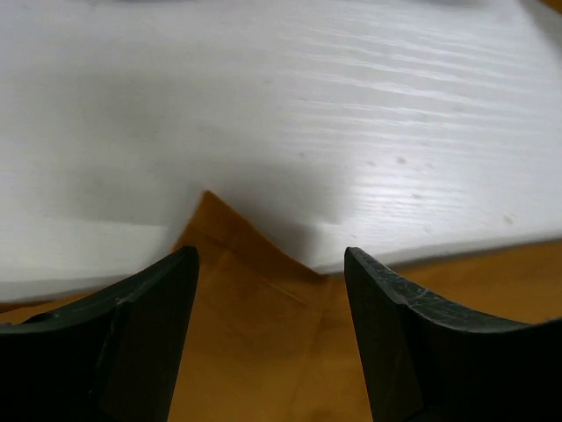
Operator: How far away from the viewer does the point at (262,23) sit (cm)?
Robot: 12.4 cm
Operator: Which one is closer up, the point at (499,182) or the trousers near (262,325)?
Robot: the point at (499,182)
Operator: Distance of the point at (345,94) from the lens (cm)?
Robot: 13.7 cm
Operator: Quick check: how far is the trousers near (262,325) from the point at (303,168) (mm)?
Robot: 88 mm
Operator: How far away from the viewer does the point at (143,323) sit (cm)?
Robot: 9.2 cm
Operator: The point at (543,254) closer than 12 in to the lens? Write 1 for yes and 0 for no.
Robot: 1
